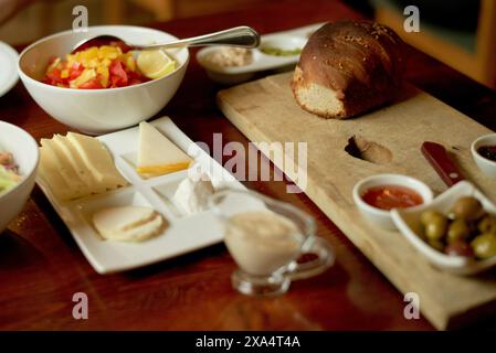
**Question:** Which has the larger distance to the camera, the spot at pixel (130, 116) or the spot at pixel (135, 257)?
**Answer:** the spot at pixel (130, 116)

**Question:** What's the depth to the white rectangular plate seen at (147, 196), in centimetres?
**Answer:** 116.6 centimeters

**Question:** In three-dimensional space, how far apart are the sliced cheese seen at (128, 223) and the bread crust seen at (350, 66), in centimetres?
**Answer:** 36.7 centimeters

**Question:** Estimate the camera's range to the white ceramic bowl seen at (99, 100). In centimetres, please.
**Answer:** 125.6 centimeters

